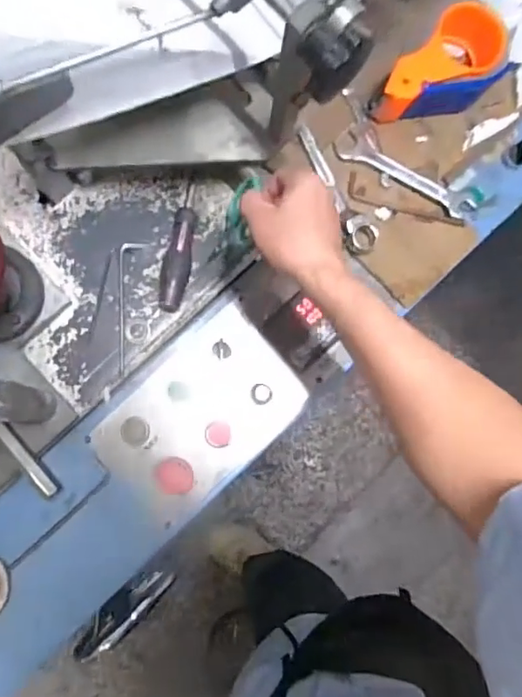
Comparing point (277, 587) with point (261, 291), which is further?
point (277, 587)

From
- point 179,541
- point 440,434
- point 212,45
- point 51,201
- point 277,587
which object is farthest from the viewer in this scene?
point 179,541

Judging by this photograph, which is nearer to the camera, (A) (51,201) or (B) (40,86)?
(B) (40,86)

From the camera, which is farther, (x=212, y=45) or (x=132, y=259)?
(x=132, y=259)

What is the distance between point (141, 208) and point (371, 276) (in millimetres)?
277

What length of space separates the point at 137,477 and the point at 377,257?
1.258 feet

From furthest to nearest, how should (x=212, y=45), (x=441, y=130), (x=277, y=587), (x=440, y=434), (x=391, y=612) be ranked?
(x=277, y=587), (x=441, y=130), (x=391, y=612), (x=212, y=45), (x=440, y=434)

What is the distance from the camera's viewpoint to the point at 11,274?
558 mm

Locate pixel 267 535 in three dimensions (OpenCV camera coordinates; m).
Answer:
(0.015, 0.434, 1.261)

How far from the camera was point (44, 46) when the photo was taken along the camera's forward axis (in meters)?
0.406

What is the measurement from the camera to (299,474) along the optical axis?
51.82 inches

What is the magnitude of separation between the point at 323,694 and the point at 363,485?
35.31 inches

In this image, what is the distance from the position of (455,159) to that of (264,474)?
0.835 m

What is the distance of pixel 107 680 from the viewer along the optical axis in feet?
4.126

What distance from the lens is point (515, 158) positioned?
685 mm

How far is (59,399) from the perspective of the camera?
0.589 m

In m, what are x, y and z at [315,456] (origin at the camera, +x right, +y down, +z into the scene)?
(0.129, 0.263, 1.327)

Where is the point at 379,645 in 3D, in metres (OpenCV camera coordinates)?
(0.116, 0.292, 0.537)

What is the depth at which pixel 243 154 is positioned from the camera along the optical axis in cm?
58.4

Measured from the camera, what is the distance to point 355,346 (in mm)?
429

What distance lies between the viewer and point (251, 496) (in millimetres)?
1268

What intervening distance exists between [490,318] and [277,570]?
2.720 feet

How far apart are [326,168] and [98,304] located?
30.3 cm
